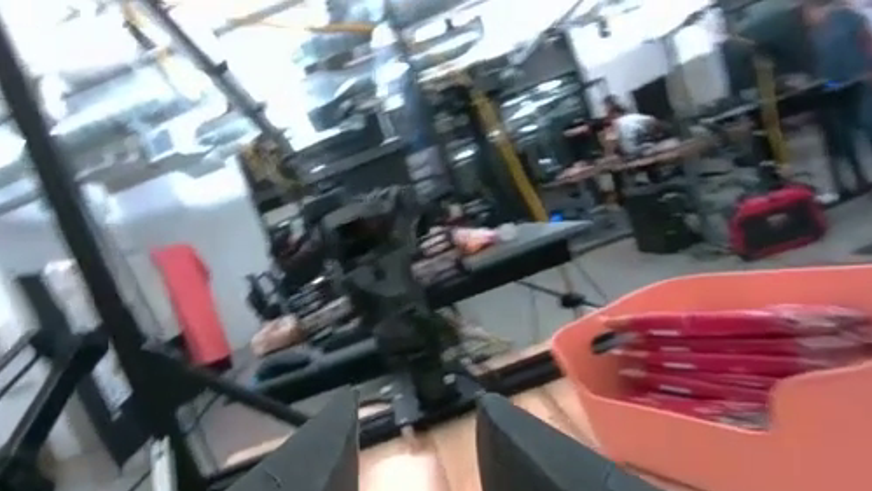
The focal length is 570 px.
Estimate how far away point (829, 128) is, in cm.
368.6
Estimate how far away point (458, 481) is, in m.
0.584
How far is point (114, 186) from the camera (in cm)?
458.6
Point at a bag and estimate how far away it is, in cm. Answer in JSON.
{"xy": [780, 224], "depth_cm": 339.5}
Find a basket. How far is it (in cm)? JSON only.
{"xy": [834, 470], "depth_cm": 31.9}
